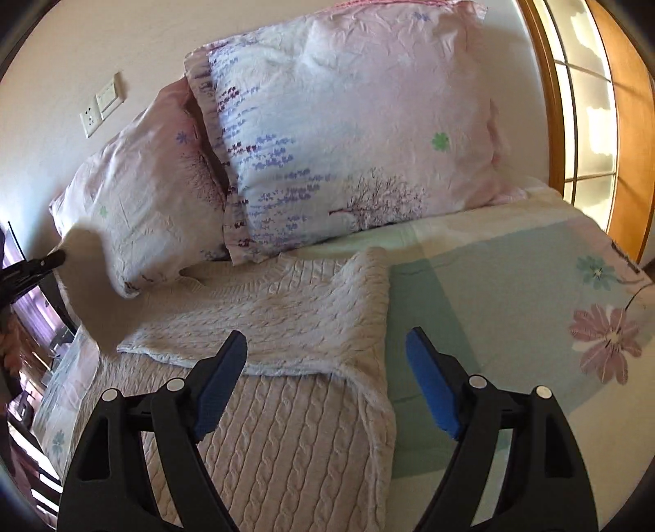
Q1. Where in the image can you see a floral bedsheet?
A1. (532, 295)

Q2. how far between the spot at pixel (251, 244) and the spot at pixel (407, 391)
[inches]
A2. 11.4 inches.

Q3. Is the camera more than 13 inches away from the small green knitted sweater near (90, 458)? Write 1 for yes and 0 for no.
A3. I can't find the small green knitted sweater in this picture.

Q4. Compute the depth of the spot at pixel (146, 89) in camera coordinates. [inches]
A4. 10.9 inches.

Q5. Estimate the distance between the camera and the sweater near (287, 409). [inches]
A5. 7.4 inches.

